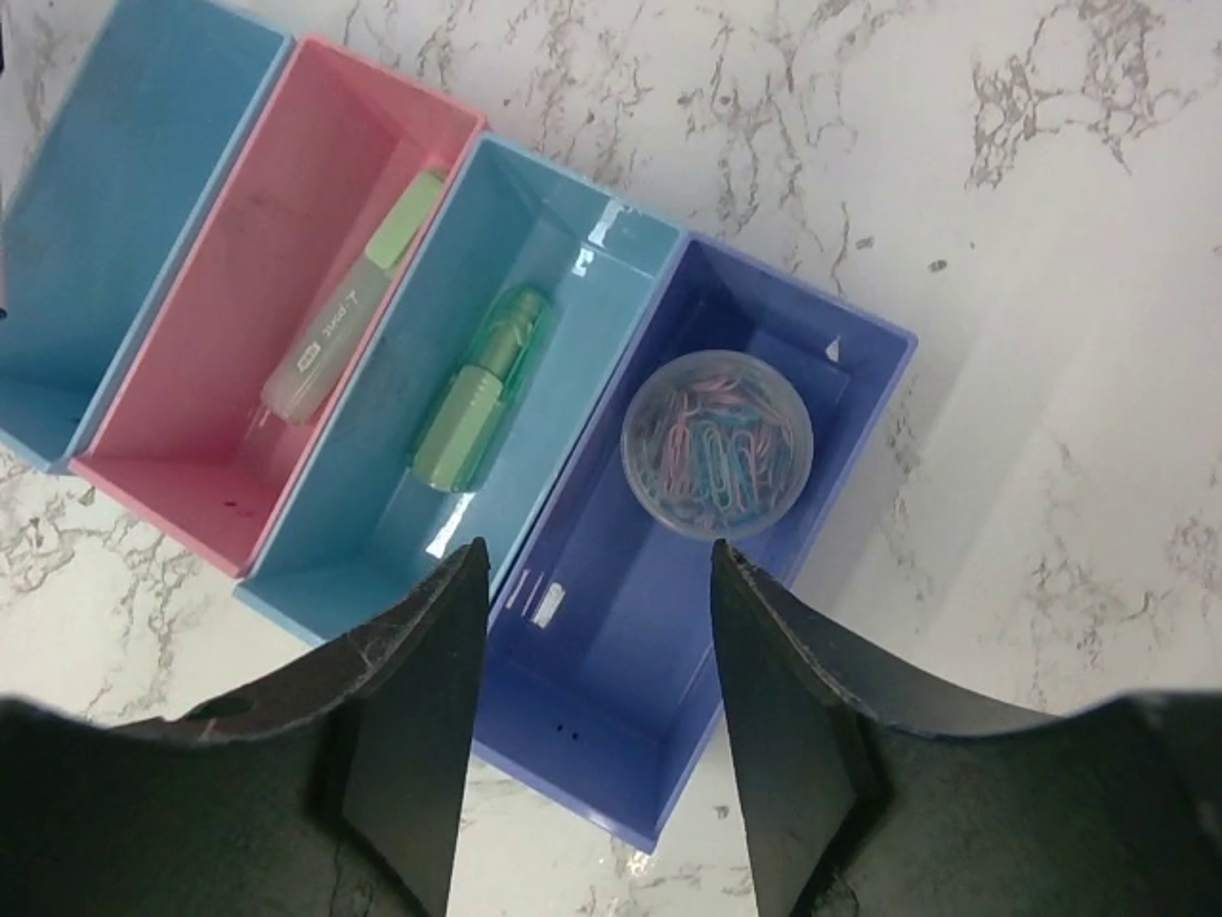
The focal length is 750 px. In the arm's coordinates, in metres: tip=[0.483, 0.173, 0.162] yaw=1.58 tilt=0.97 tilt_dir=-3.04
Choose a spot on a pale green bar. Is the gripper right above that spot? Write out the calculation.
Pale green bar: at (487, 392)
Where the gripper would land: (651, 551)
Gap right in the picture ~ -0.060 m
Gap up in the picture ~ 0.060 m
Picture right, in the arm's axes = (cos(yaw), sin(yaw)) = (cos(1.58), sin(1.58)) = (-0.009, 1.000)
Picture up, in the arm's axes = (-sin(yaw), cos(yaw)) = (-1.000, -0.009)
Move = gap right * picture right + gap up * picture up = -0.060 * (-0.009, 1.000) + 0.060 * (-1.000, -0.009) = (-0.059, -0.061) m
Target = tip + move = (0.483, 0.173) + (-0.059, -0.061) = (0.424, 0.112) m
Distance to move = sqrt((-0.059)**2 + (-0.061)**2) = 0.085 m
Lined up (within 0.02 m)? 0.085 >= 0.02, so no
